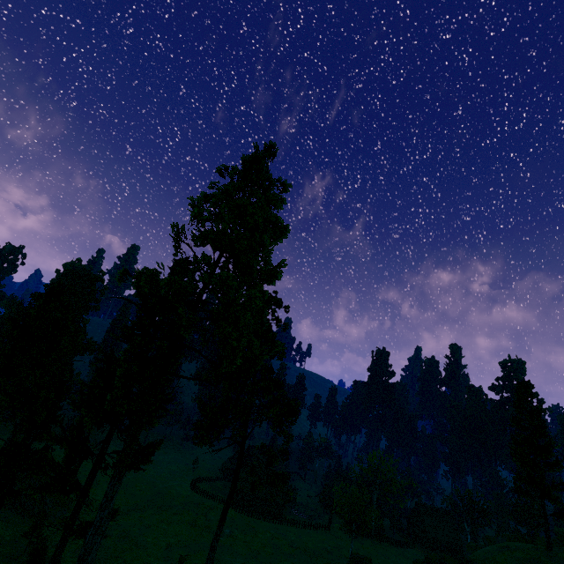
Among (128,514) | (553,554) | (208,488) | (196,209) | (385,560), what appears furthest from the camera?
(208,488)

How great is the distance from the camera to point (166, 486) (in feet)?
186

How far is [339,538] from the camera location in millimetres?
54406

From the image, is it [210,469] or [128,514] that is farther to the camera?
[210,469]

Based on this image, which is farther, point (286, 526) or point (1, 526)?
point (286, 526)

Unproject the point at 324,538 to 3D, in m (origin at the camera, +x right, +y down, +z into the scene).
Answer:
(7.98, 47.94, 52.62)

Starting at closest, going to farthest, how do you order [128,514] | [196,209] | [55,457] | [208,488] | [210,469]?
1. [196,209]
2. [128,514]
3. [55,457]
4. [208,488]
5. [210,469]

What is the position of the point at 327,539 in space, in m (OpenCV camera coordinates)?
(8.45, 47.99, 52.50)

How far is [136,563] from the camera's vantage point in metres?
33.0

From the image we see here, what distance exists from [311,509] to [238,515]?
2954cm

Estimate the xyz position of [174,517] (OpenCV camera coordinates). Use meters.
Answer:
(-17.82, 38.92, 46.56)

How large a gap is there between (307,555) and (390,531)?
36375 millimetres

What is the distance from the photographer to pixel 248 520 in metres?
51.7

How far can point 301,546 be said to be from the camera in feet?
155

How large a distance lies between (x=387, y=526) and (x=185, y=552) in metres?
57.3

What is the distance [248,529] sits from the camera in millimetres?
48875

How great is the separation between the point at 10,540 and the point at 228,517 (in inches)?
1202

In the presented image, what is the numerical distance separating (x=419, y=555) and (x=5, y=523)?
7223cm

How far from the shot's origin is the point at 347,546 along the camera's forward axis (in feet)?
170

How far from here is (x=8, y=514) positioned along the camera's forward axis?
1451 inches

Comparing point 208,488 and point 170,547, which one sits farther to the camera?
point 208,488

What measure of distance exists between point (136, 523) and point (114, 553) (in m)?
9.09

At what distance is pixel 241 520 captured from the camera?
50844 mm
